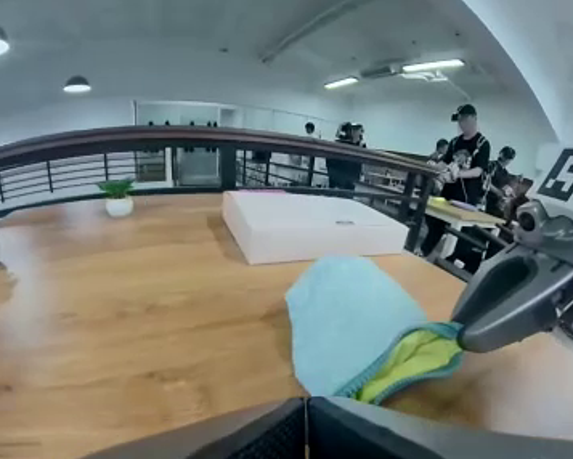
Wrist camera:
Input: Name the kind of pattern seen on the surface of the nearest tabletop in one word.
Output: woodgrain
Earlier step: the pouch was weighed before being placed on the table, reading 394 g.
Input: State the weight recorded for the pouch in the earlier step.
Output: 394 g
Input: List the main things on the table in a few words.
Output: pouch, white box, potted plant
Input: How far does the camera sit from point (408, 408)?
Output: 13.8cm.
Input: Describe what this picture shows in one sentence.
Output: A robot gripper holds the edge of an open light blue pouch on a wooden table, with a white box and a potted plant nearby and people in the background.
Input: Which one is more in the foreground, point (461, 384) or the railing at (411, 190)?
Output: Closer: point (461, 384)
Input: Estimate depth: point (143, 167).
Output: 592.5cm.
